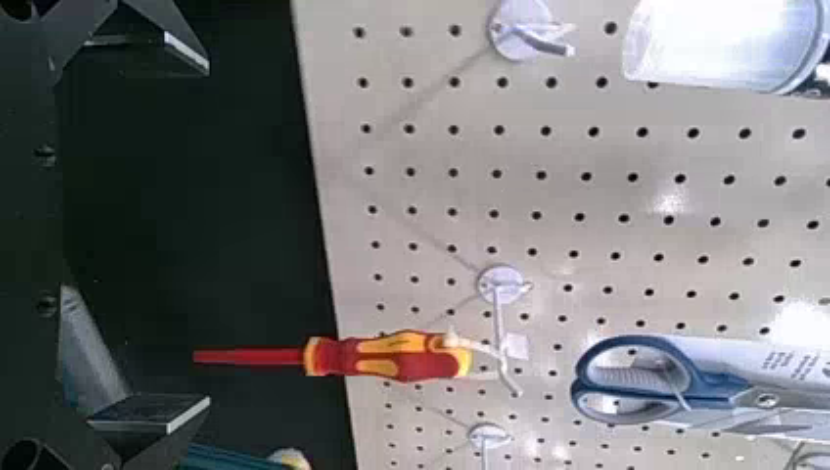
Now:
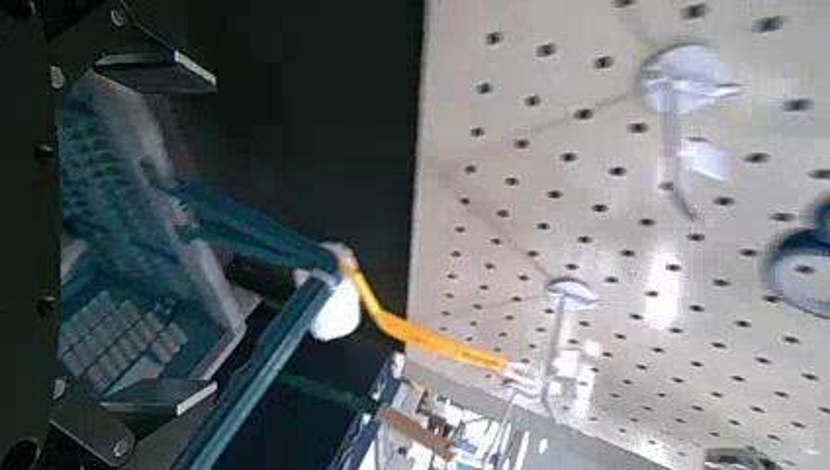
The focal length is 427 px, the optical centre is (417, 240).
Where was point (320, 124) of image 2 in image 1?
[256, 347]
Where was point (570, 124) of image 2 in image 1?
[444, 319]
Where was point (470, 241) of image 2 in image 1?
[399, 413]
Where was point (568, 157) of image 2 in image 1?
hidden
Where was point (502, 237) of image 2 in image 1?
[422, 405]
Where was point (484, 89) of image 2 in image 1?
[380, 307]
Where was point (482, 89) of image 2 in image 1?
[378, 307]
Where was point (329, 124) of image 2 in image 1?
[265, 346]
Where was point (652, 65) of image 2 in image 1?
[480, 280]
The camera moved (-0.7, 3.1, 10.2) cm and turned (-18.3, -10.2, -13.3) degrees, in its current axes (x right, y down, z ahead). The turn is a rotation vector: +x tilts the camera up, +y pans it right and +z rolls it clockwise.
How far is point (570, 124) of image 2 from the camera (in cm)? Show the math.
Match in image 1: (444, 319)
Lens distortion: small
Without the rotation = (444, 319) rotated by (18.3, 10.2, 13.3) degrees = (518, 196)
Disparity in y = 196 − 124 = 72 px
Pixels from centre = 196 − 240 = -44 px
Depth = (focal length × move down − pixels from centre × move ahead) ÷ disparity = (427 × 3.1 − (-44) × 10.2) ÷ 72 = (1323.7 − (-448.8)) ÷ 72 = 1772.5 ÷ 72 = 24.6 cm
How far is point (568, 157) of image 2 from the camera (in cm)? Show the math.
Match in image 1: hidden, so can't triangulate
Depth ≈ 25.4 cm
